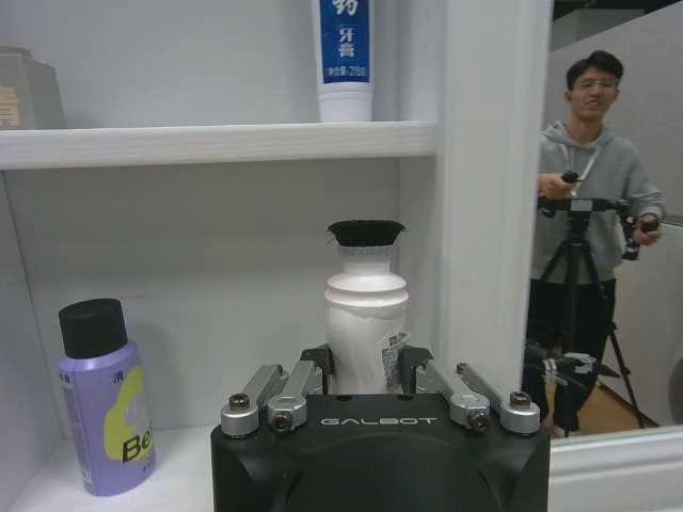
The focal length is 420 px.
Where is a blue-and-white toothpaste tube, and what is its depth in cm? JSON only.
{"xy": [344, 59], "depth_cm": 22.5}
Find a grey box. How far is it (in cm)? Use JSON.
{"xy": [24, 90], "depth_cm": 19.5}
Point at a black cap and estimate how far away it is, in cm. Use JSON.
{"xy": [93, 329], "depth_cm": 22.8}
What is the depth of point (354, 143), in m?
0.201
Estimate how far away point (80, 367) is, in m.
0.226
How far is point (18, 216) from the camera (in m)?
0.268
